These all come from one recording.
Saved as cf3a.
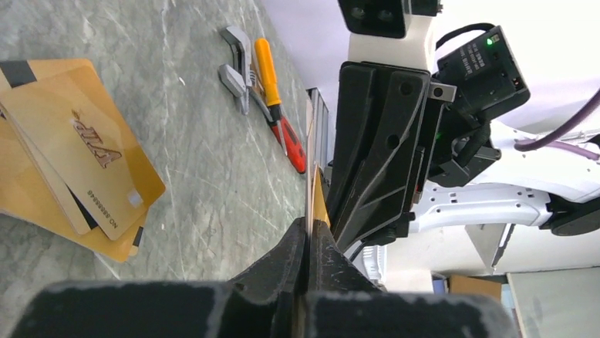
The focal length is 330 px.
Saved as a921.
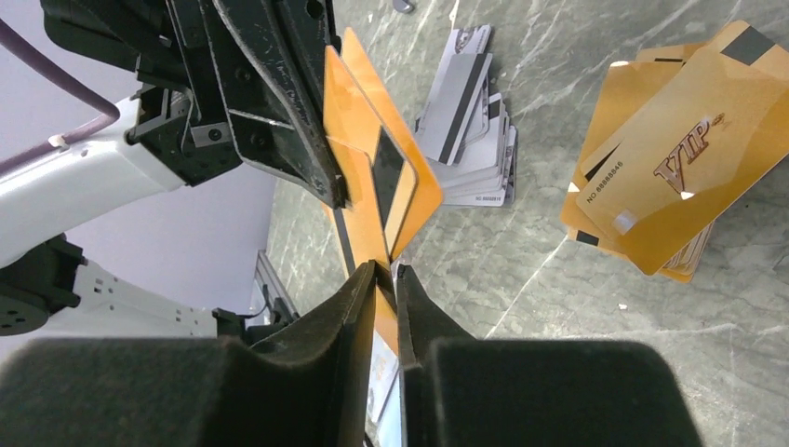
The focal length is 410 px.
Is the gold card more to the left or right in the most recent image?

right

